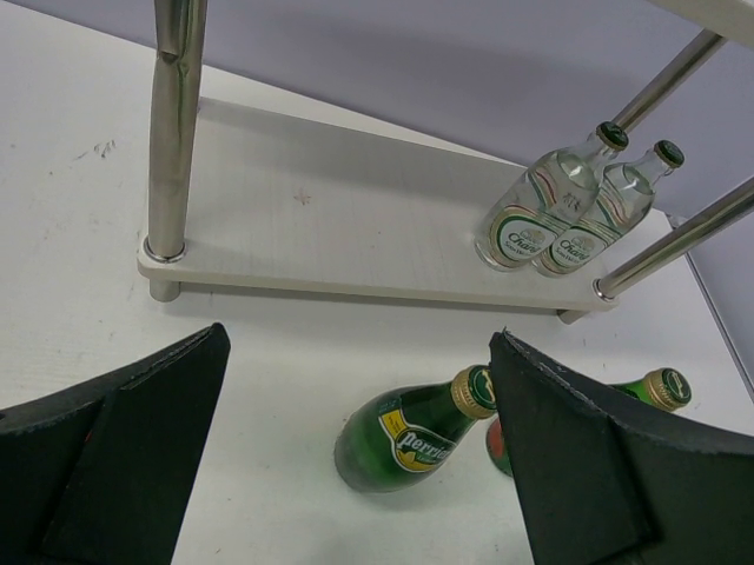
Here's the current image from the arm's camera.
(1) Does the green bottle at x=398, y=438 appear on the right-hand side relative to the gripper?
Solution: yes
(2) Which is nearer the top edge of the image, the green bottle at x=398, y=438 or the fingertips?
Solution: the fingertips
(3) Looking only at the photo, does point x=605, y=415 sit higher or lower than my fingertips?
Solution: lower
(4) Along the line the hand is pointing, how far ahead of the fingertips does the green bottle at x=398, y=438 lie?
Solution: 30 mm
